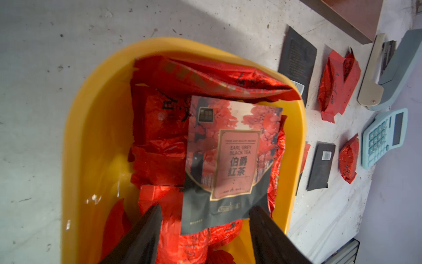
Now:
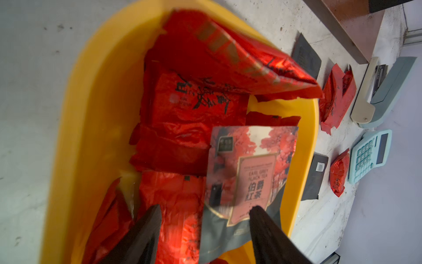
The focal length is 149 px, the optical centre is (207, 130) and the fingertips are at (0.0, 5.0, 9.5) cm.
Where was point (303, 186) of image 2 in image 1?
[297, 178]
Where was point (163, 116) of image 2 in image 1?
[154, 133]
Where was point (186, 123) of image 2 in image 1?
[172, 137]
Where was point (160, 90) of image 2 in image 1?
[148, 111]
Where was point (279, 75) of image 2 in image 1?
[247, 89]
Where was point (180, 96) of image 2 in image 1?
[168, 113]
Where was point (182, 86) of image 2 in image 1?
[168, 104]
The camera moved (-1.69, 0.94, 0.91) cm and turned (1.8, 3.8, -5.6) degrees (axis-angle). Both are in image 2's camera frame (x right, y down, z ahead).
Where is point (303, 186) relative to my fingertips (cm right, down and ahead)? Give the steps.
In image 1: (297, 178)
Lens distortion: small
Without the rotation = (297, 178) rotated by (-1.8, -3.8, 5.6) degrees = (280, 189)
Disparity in x = 280 - 303 = -23 px
Pixels from centre = 280 - 207 = 73 px
Depth = (focal length · move right - pixels from centre · move ahead) / disparity = (149 · (-1.69) - 73 · 0.91) / (-23) = (-251.81 - 66.43) / (-23) = -318.24 / (-23) = 13.8 cm
Right of the camera ≈ 8.9 cm
Down from the camera ≈ 4.9 cm
Offset = (right, down, depth) - fingertips = (8.9, 4.9, 13.8) - (0.0, 5.0, 9.5) = (8.9, -0.1, 4.3) cm
If I closed now, would that point be between the fingertips? no
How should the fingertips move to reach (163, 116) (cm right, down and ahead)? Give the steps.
In image 1: (154, 133)
Lens distortion: small
Without the rotation = (154, 133) rotated by (-1.8, -3.8, 5.6) degrees = (142, 132)
Disparity in x = 142 - 163 = -21 px
Pixels from centre = 142 - 207 = -65 px
Depth = (focal length · move right - pixels from centre · move ahead) / disparity = (149 · (-1.69) - (-65) · 0.91) / (-21) = (-251.81 - (-59.15)) / (-21) = -192.66 / (-21) = 9.2 cm
Right of the camera = (x - centre x) · depth / focal length = (163 - 207) · 9.2 / 149 = -2.7 cm
Down from the camera = (y - centre y) · depth / focal length = (116 - 130) · 9.2 / 149 = -0.9 cm
Offset = (right, down, depth) - fingertips = (-2.7, -0.9, 9.2) - (0.0, 5.0, 9.5) = (-2.7, -5.9, -0.3) cm
If I closed now, would that point be between the fingertips? no
